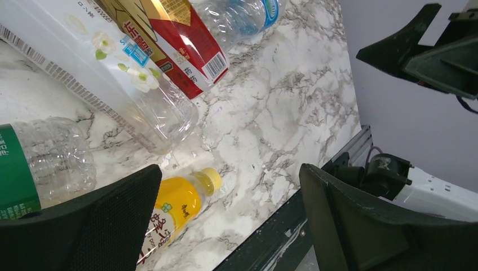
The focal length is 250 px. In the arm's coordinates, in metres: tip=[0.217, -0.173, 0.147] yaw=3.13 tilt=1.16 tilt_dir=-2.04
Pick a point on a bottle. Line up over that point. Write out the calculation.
Bottle: at (47, 166)
Going straight down, the gripper lands at: (132, 166)
Error right in the image ≈ -0.074 m
Error up in the image ≈ 0.001 m
Image right, in the arm's axes = (cos(yaw), sin(yaw)) = (cos(3.13), sin(3.13)) = (-1.000, 0.012)
Image up, in the arm's axes = (-sin(yaw), cos(yaw)) = (-0.012, -1.000)
Move = error right * image right + error up * image up = -0.074 * (-1.000, 0.012) + 0.001 * (-0.012, -1.000) = (0.074, -0.002) m
Goal = tip + move = (0.217, -0.173) + (0.074, -0.002) = (0.291, -0.175) m
Length of the move = sqrt(0.074^2 + (-0.002)^2) = 0.074 m
Already lined up (within 0.02 m)? 0.074 >= 0.02, so no
